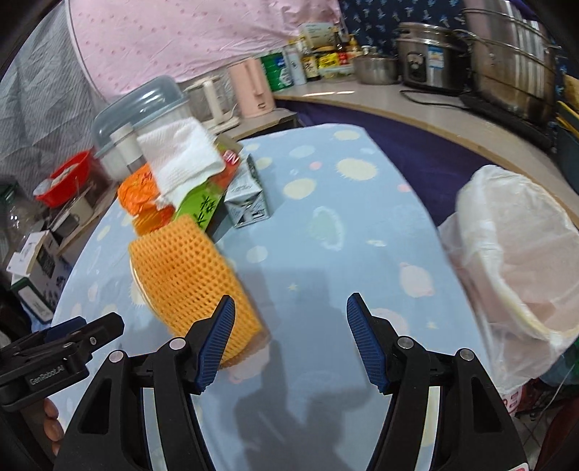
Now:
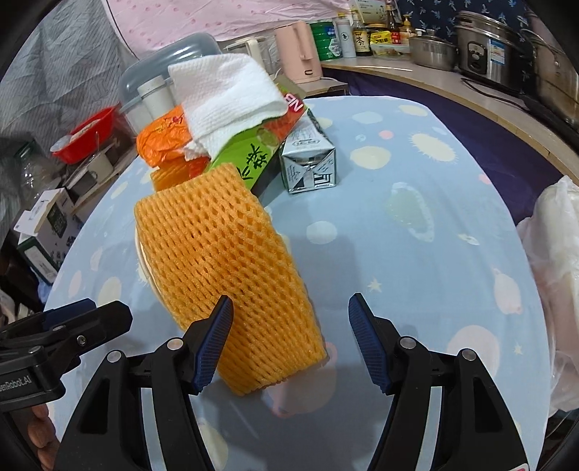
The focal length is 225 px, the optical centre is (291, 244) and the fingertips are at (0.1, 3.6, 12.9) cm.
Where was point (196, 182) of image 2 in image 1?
[167, 227]
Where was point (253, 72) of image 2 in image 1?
[199, 137]
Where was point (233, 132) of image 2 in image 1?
[189, 188]
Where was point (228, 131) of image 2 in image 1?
[185, 187]
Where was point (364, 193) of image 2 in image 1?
[290, 220]
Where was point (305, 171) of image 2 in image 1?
[244, 210]
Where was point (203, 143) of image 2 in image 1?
[169, 197]
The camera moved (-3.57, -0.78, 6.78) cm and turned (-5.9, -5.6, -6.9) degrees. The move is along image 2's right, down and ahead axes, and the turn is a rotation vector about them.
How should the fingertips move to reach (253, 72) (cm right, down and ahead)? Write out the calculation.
Same point in image 1: (199, 137)
Lens distortion: too large to triangulate
Estimated depth ≈ 15.9 cm
Right of the camera ≈ -3.4 cm
Down from the camera ≈ -15.6 cm
From the fingertips = (right, down, depth) - fingertips = (-3.4, -15.6, 15.9) - (0.1, 3.6, 12.9) = (-3.5, -19.2, 3.0) cm
Between the fingers? no
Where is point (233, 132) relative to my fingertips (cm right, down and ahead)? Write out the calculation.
Same point in image 1: (189, 188)
Lens distortion: too large to triangulate
Estimated depth ≈ 16.2 cm
Right of the camera ≈ -4.6 cm
Down from the camera ≈ -9.0 cm
From the fingertips = (right, down, depth) - fingertips = (-4.6, -9.0, 16.2) - (0.1, 3.6, 12.9) = (-4.7, -12.6, 3.3) cm
Between the fingers? no
